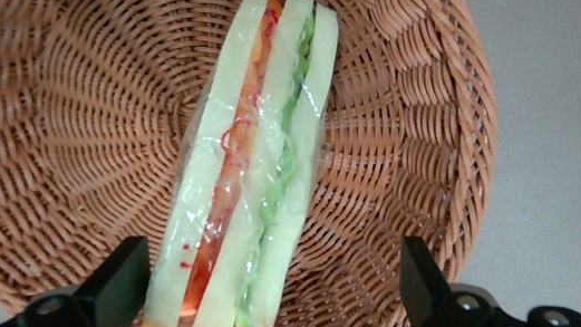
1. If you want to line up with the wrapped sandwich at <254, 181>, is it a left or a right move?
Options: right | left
left
